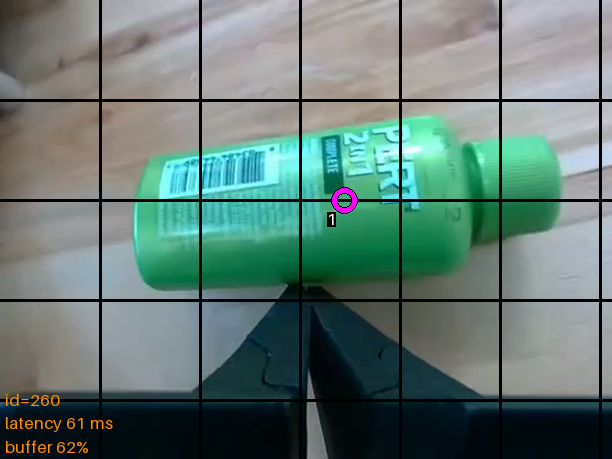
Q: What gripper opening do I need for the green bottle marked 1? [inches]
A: 1.4
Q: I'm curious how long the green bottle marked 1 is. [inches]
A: 3.7
